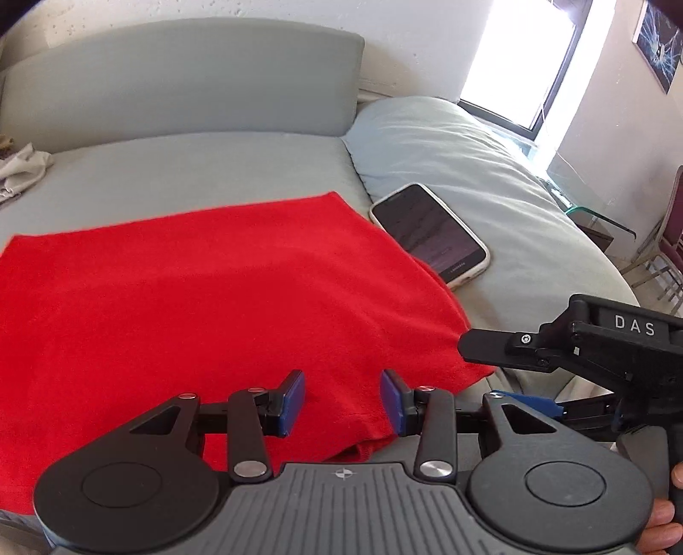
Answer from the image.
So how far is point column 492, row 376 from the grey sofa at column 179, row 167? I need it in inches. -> 17.9 inches.
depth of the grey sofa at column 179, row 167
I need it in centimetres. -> 37.4 centimetres.
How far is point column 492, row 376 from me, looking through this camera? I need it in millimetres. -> 239 millimetres.
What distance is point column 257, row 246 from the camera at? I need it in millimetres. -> 261 millimetres.
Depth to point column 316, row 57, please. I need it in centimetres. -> 48.7 centimetres.
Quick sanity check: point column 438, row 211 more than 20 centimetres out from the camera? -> Yes.
